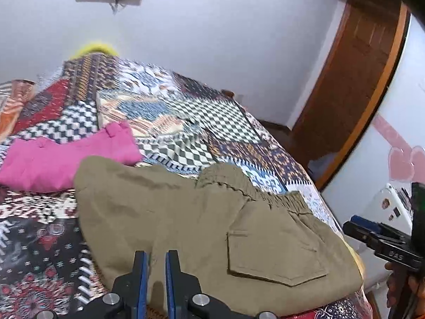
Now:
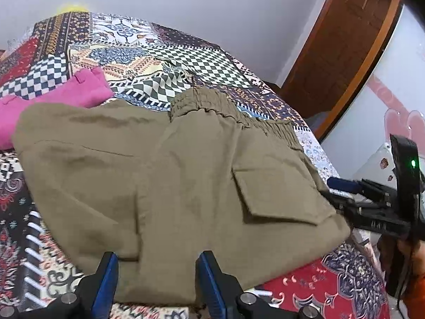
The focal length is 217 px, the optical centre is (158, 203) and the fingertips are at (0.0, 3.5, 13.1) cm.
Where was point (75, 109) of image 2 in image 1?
[118, 166]
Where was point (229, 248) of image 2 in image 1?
[220, 292]
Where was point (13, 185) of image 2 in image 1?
[56, 229]
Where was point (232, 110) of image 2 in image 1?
[241, 183]
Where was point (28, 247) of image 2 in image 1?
[80, 285]
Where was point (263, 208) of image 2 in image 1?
[242, 267]
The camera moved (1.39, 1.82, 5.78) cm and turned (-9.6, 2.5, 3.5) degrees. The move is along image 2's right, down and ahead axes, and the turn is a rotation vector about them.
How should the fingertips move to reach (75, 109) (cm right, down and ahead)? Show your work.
Match in image 1: (118, 166)
Lens distortion: too large to triangulate
Estimated depth: about 17.1 cm
Right of the camera: about -7.4 cm
Down from the camera: about -8.4 cm
Offset = (right, down, depth) - fingertips = (-7.4, -8.4, 17.1) - (0.0, 3.5, 13.1) = (-7.4, -11.9, 4.0) cm
Is that point where the fingertips would close? no
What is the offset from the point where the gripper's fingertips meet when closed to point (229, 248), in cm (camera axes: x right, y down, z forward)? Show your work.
Match in image 1: (220, 292)
Lens distortion: too large to triangulate
Estimated depth: about 12.2 cm
Right of the camera: about 4.2 cm
Down from the camera: about 2.7 cm
Offset = (right, down, depth) - fingertips = (4.2, 2.7, 12.2) - (0.0, 3.5, 13.1) = (4.2, -0.8, -0.9) cm
Is that point where the fingertips would close? maybe
